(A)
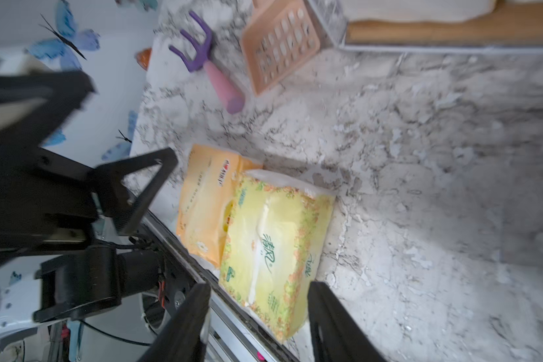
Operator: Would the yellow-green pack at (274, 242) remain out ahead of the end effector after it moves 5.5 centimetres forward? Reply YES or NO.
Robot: YES.
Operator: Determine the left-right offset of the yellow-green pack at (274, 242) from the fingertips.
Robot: Right by 1.7 centimetres.
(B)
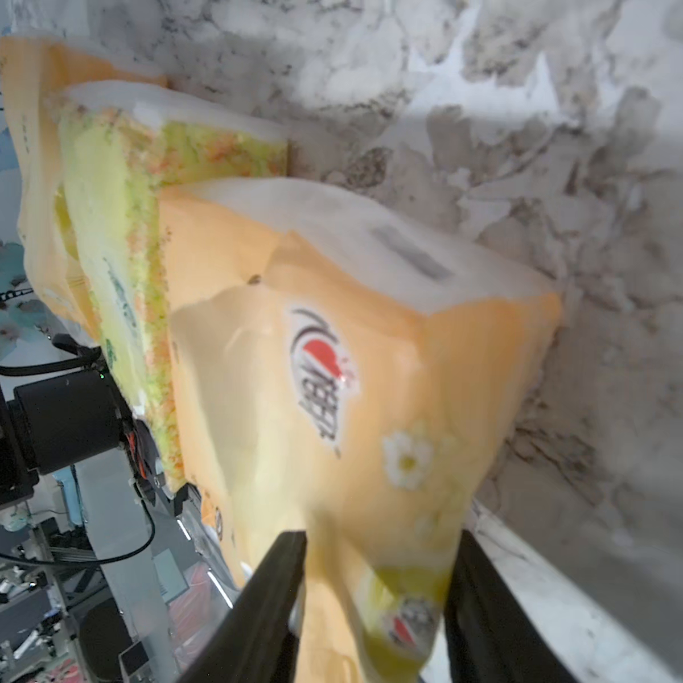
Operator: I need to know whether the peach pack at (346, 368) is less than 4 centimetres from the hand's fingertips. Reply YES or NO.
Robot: NO.
